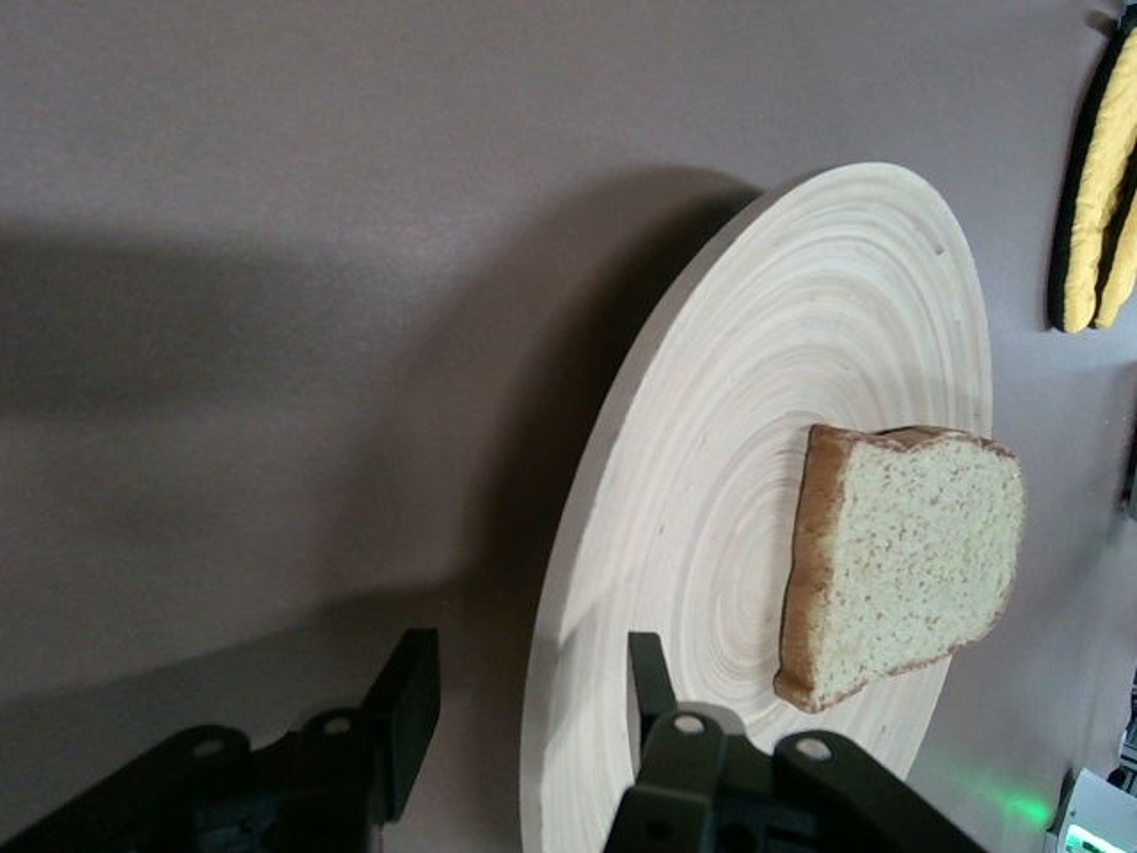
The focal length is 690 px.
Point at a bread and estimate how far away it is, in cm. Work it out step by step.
Position in the image: (910, 514)
Endpoints: (889, 674), (922, 427)
Span in pixels = √((922 - 889)² + (674 - 427)²) = 249 px
Actual span ≈ 11.1 cm
Distance from the camera = focal length · actual span / span in pixels = 690 · 11.1 / 249 = 30.8 cm
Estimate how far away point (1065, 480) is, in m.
0.703
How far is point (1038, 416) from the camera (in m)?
0.589
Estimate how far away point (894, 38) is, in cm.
30.9
